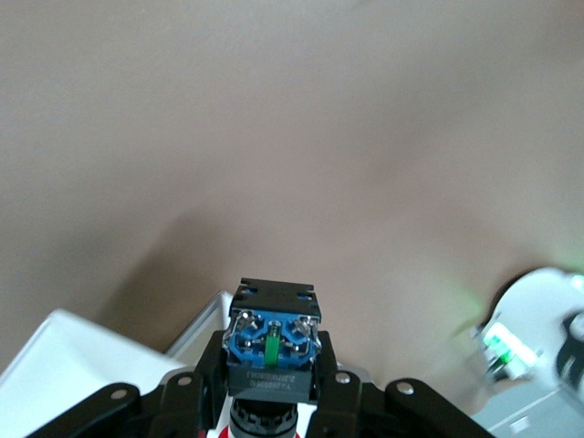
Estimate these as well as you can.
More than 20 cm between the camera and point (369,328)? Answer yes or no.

yes

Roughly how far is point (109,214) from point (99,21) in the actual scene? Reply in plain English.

Estimated: 19.2 cm.

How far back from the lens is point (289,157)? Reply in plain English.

The camera is 41.3 cm from point (289,157).

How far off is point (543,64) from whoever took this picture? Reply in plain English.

The depth is 44.0 cm.

